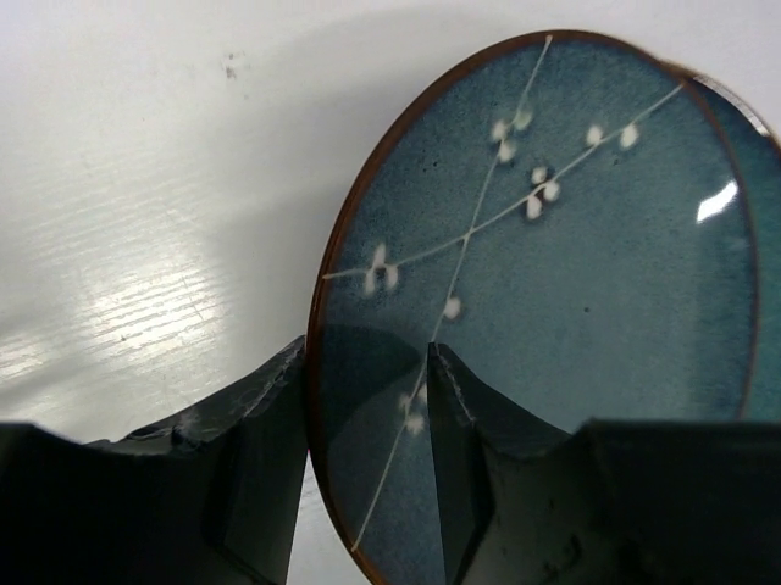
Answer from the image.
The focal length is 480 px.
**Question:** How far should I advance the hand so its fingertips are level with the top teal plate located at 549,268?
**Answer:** 49 millimeters.

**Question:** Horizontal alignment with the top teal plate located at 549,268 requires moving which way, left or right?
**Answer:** Right.

